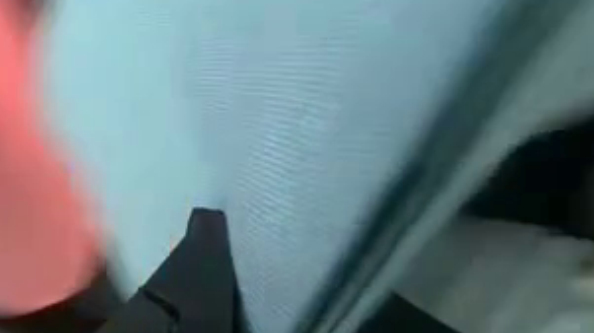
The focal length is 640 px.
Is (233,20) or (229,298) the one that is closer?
(229,298)

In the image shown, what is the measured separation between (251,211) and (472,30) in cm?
3.8

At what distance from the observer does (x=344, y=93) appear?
0.291 feet

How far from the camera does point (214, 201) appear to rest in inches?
4.12

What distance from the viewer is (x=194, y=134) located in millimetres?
107

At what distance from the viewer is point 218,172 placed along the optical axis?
10.3 centimetres

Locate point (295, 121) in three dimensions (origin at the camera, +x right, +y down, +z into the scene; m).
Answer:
(-0.001, -0.006, 0.092)

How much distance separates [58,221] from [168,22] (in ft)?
0.473

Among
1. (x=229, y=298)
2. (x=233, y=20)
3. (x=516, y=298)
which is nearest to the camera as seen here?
(x=229, y=298)

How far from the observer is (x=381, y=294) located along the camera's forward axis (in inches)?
3.00

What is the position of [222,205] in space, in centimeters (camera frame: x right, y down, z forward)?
(-1.2, 0.6, 10.3)

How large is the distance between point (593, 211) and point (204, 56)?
10.4 cm

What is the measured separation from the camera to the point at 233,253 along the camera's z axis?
0.291 feet

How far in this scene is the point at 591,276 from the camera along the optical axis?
0.171m

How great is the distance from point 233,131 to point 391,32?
2.8 centimetres

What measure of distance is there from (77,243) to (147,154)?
0.133 m

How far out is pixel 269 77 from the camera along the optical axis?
9.6cm

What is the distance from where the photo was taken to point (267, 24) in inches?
3.79

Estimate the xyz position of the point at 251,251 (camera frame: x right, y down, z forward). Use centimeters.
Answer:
(-0.7, 1.2, 8.9)

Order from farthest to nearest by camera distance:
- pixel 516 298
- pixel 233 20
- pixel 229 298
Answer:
pixel 516 298 → pixel 233 20 → pixel 229 298

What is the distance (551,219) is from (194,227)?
10.3 cm

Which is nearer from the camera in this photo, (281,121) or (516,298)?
(281,121)
